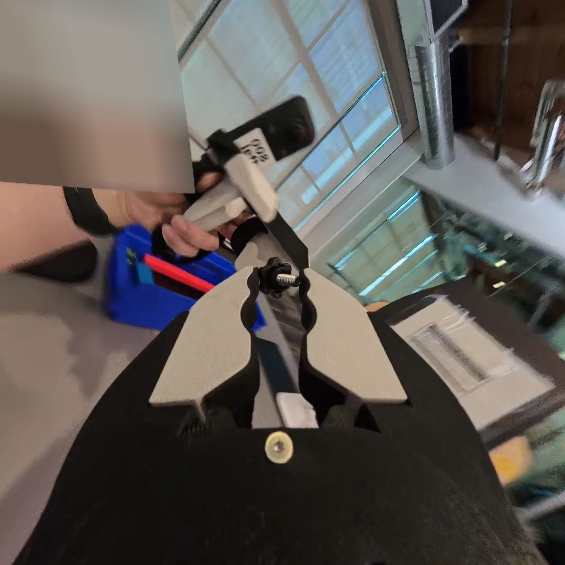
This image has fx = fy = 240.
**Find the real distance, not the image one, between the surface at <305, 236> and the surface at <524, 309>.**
4.44 metres

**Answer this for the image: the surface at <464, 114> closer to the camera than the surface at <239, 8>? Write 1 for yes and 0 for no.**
0

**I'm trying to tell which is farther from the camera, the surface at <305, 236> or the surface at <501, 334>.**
The surface at <305, 236>

